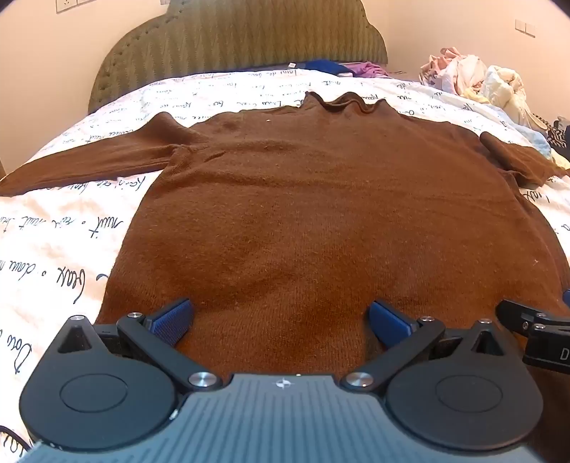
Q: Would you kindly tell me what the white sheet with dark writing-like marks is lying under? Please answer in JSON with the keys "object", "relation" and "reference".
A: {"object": "white patterned sheet", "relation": "under", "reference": "brown long-sleeved garment"}
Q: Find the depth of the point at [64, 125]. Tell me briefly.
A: It's roughly 70.2 centimetres from the lens.
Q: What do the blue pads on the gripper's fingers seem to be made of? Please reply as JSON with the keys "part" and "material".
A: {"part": "blue finger pads", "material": "rubber or soft plastic"}
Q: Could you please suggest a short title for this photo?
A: Garment Spread Out for Folding
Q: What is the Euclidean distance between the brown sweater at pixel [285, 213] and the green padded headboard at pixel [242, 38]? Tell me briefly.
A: Just about 123.7 centimetres.
